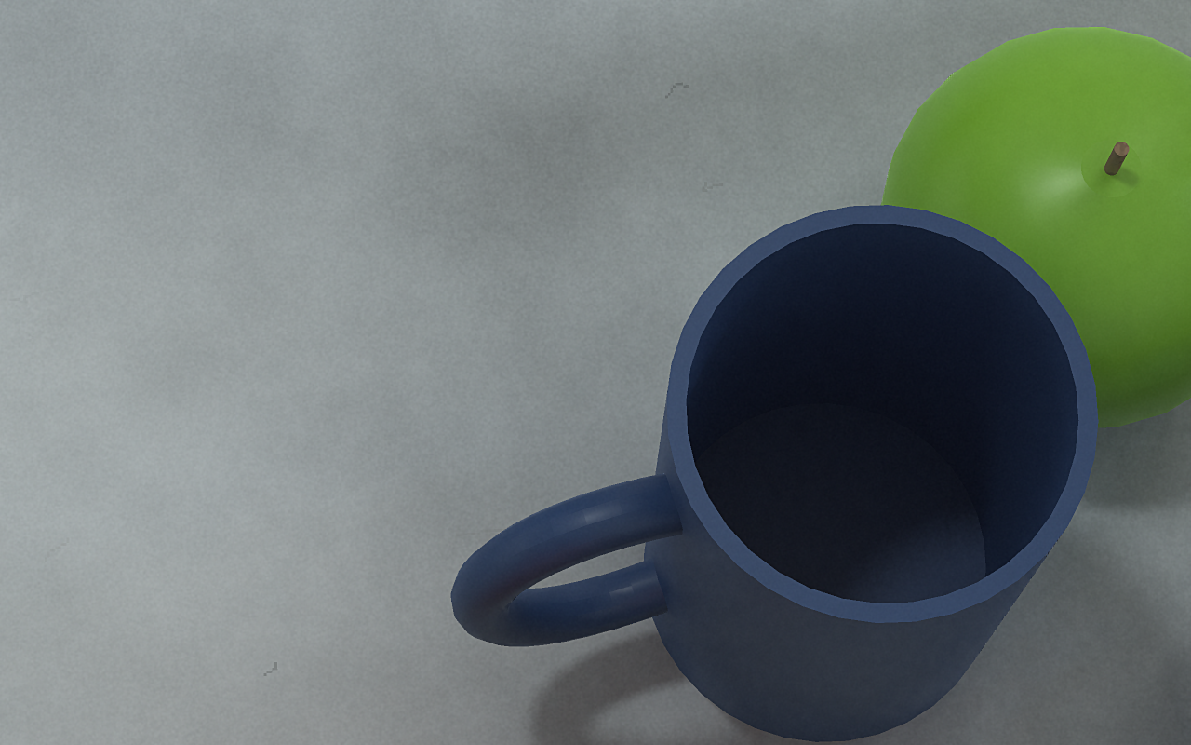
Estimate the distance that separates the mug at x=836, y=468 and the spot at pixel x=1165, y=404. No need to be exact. 6 centimetres.
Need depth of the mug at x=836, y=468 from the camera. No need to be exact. 61 centimetres.
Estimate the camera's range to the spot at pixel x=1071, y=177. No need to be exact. 56 centimetres.
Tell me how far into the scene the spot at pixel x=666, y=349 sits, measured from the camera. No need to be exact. 62 centimetres.
